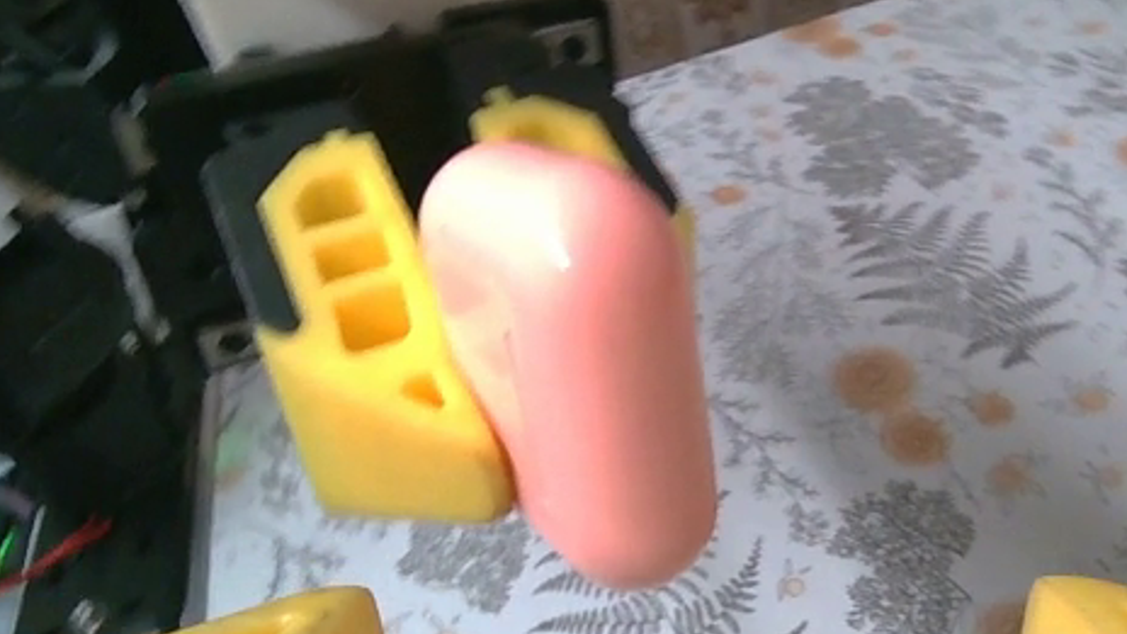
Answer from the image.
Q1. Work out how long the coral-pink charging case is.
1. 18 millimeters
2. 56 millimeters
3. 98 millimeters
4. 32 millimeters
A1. 2. 56 millimeters

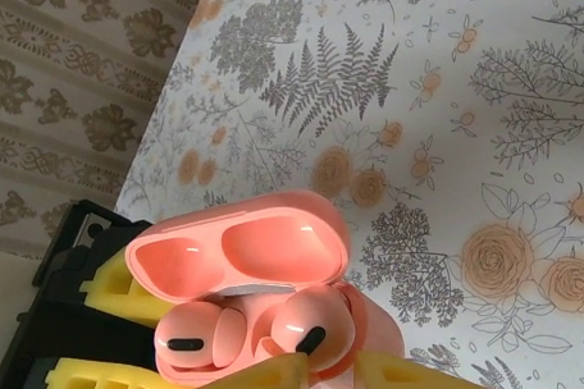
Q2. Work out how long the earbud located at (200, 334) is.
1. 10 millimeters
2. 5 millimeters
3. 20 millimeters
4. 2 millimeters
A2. 3. 20 millimeters

